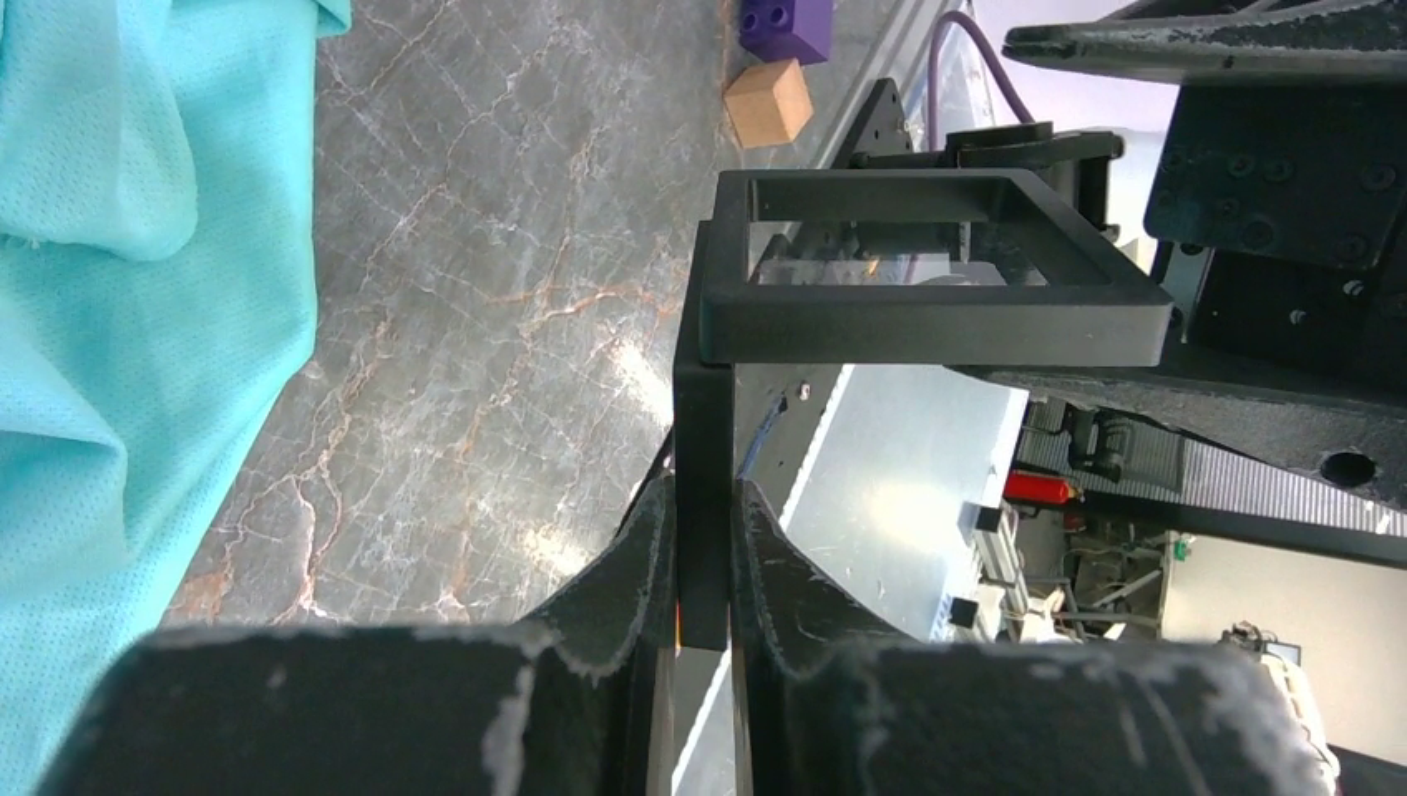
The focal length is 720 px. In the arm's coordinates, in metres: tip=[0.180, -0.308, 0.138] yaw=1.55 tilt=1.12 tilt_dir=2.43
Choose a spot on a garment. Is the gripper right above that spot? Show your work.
Garment: pixel (158, 302)
Spot straight below the gripper: (378, 432)
Offset right in the picture ≈ -0.060 m
Offset up in the picture ≈ 0.041 m
Picture right, in the arm's axes = (cos(yaw), sin(yaw)) = (cos(1.55), sin(1.55)) = (0.021, 1.000)
Picture up, in the arm's axes = (-sin(yaw), cos(yaw)) = (-1.000, 0.021)
Move = offset right × picture right + offset up × picture up = -0.060 × (0.021, 1.000) + 0.041 × (-1.000, 0.021) = (-0.042, -0.059) m
Target = tip + move = (0.180, -0.308) + (-0.042, -0.059) = (0.138, -0.367) m
Length of the move = √((-0.042)² + (-0.059)²) = 0.072 m
Lined up (within 0.02 m)? 0.072 ≥ 0.02, so no
